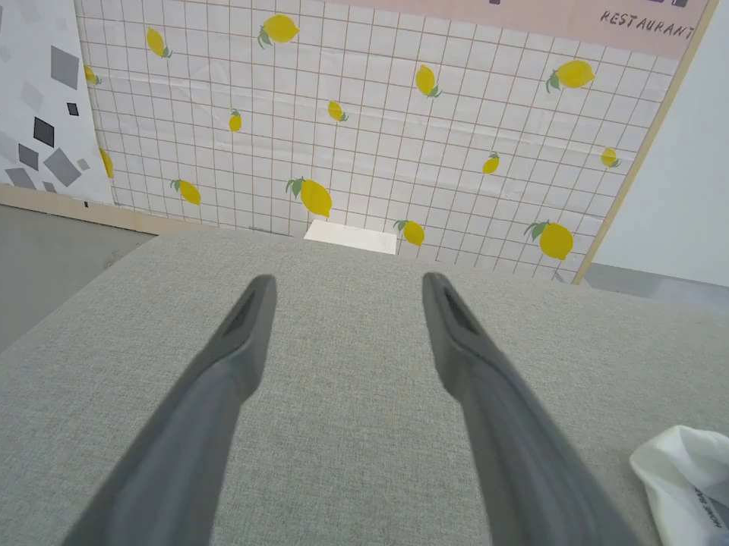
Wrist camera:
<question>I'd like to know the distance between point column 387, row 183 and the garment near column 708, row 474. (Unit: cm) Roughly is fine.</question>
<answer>76 centimeters</answer>
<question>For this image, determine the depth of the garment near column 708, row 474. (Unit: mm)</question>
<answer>224 millimeters</answer>
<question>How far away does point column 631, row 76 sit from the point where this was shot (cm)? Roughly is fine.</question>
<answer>73 centimeters</answer>
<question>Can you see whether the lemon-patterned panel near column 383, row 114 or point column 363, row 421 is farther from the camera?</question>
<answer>the lemon-patterned panel near column 383, row 114</answer>
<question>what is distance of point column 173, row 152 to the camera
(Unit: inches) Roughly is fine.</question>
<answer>35 inches</answer>
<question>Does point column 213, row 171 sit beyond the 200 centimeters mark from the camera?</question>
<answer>no</answer>
